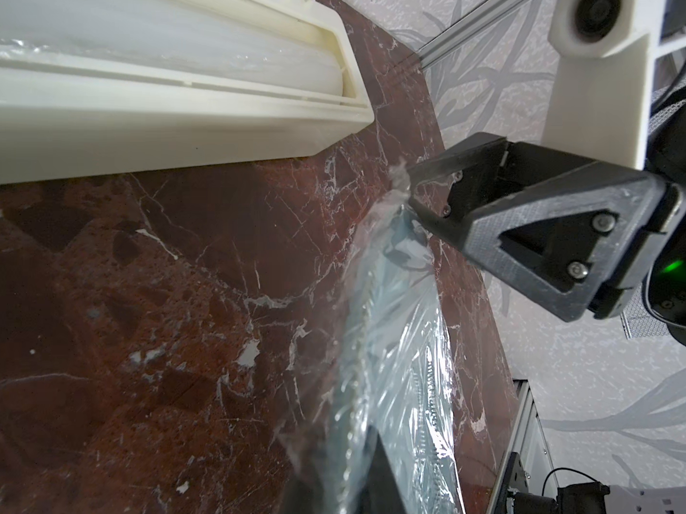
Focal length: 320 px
Between pixel (79, 211) and pixel (301, 168), which is further from where the shot was taken?
Answer:
Pixel (301, 168)
Please tell me the depth of pixel (293, 367) as seen from the camera.
Answer:
25.6 cm
Straight-line distance, pixel (387, 448) to pixel (126, 198)?
Answer:
19.3 cm
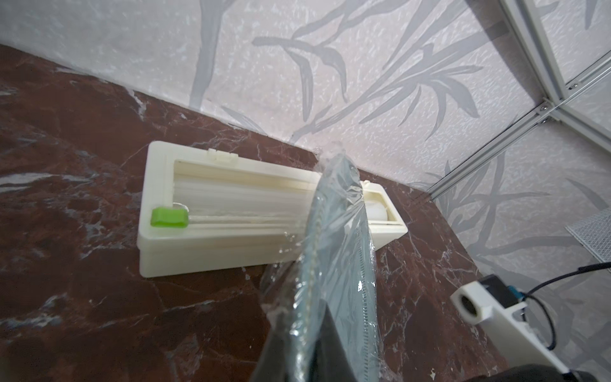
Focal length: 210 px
Between pixel (502, 287) and pixel (352, 135), which is further from where the shot was taken?
Answer:
Pixel (352, 135)
Please tell me the depth of pixel (240, 160) as seen from the camera.
Answer:
23.2 cm
Straight-line distance, pixel (484, 314) to pixel (502, 287)?
Answer:
3.6 cm
